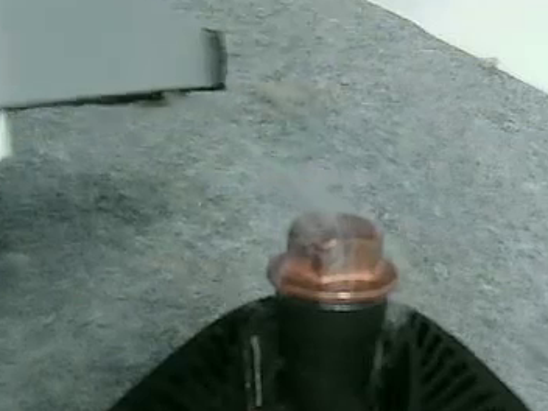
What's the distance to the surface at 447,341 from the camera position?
11.3 cm.
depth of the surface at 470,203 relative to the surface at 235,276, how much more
6.1 cm.
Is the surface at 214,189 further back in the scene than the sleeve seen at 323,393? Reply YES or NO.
YES.
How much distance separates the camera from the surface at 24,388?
24.1 cm.
